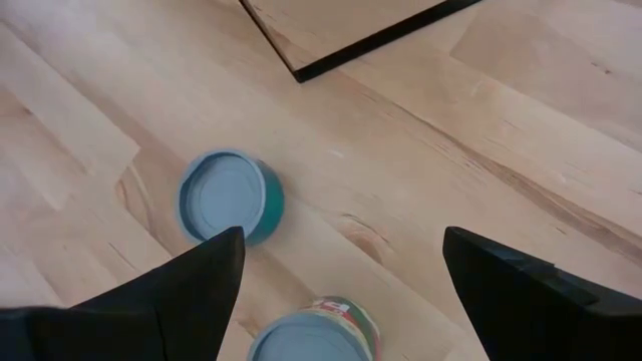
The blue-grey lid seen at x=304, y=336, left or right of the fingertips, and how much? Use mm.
18 millimeters to the left
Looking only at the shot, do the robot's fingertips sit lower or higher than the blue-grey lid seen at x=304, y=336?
Higher
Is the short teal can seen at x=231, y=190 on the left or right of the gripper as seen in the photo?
Left
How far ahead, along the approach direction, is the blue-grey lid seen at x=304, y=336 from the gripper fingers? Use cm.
~2.7 centimeters
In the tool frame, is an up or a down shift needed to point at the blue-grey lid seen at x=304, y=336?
Down
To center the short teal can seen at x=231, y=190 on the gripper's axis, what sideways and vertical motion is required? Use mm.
67 millimeters to the left, then 22 millimeters down
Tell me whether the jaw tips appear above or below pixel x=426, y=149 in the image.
Below
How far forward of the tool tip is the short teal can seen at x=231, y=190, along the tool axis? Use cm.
~10.0 centimeters
